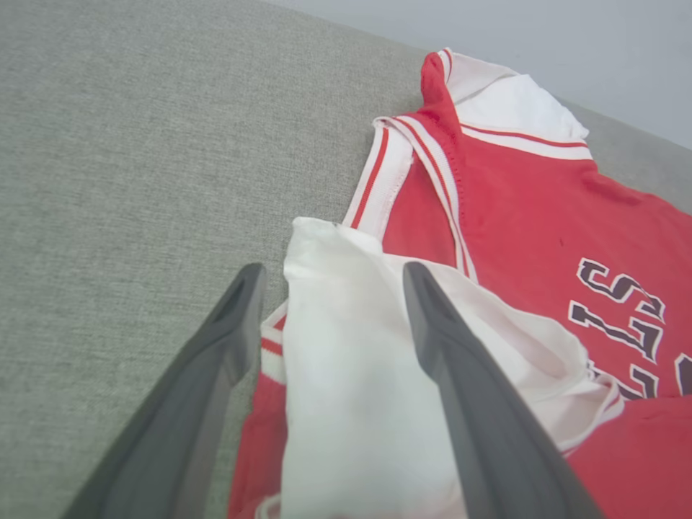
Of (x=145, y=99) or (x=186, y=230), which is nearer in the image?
(x=186, y=230)

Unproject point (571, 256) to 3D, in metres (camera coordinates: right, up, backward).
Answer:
(0.146, 0.002, -0.226)

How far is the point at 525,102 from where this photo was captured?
10.56 inches

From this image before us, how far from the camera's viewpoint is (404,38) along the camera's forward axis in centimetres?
48.5

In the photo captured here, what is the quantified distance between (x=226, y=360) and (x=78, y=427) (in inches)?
3.22

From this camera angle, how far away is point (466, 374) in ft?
0.225

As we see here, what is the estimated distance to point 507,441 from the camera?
5.8cm

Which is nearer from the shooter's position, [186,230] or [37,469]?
[37,469]

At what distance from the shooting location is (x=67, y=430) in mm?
114

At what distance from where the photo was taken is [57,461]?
0.359 ft

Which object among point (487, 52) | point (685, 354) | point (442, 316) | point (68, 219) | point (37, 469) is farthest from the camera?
point (487, 52)

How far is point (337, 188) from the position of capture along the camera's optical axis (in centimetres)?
19.8

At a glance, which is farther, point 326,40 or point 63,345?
point 326,40

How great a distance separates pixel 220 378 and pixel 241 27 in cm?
28.0

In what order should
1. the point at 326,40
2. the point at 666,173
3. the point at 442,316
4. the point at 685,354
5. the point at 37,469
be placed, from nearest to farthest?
the point at 442,316
the point at 37,469
the point at 685,354
the point at 326,40
the point at 666,173

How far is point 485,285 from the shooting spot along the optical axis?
0.190 meters

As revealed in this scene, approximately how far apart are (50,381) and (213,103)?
161 millimetres

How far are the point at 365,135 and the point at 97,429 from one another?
20.2cm

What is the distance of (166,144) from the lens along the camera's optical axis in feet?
0.589

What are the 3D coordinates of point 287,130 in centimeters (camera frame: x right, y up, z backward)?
(-3.5, 7.8, -21.1)

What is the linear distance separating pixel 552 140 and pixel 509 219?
9.2cm

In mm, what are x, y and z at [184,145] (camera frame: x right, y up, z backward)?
(-84, 60, -182)

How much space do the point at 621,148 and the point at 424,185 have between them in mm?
279
